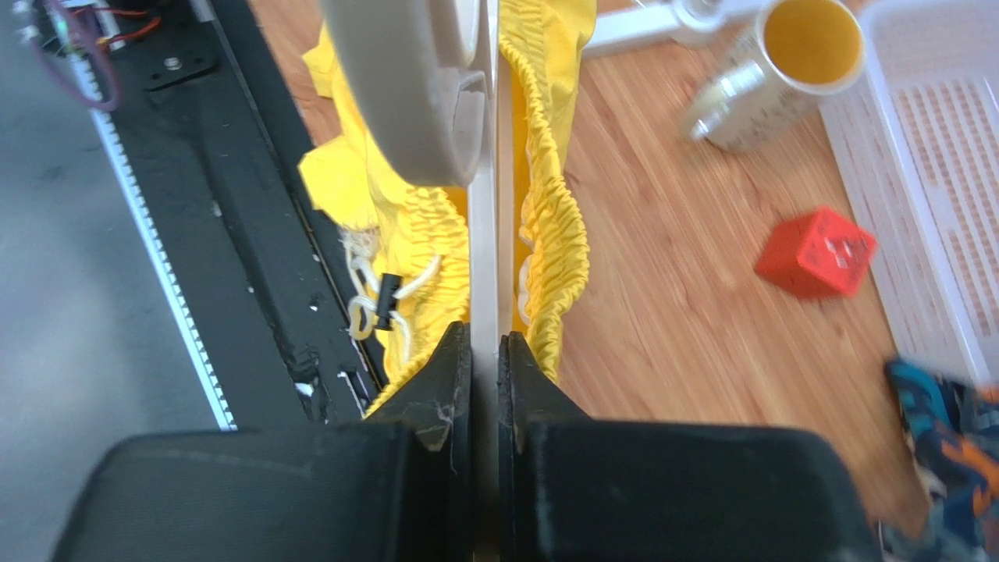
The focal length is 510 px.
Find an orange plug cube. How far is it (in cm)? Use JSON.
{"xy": [820, 248], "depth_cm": 42.0}
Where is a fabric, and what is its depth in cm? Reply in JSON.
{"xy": [948, 408], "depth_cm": 42.6}
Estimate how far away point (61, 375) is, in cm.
41.1
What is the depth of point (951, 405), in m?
0.43
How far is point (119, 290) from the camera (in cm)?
42.5
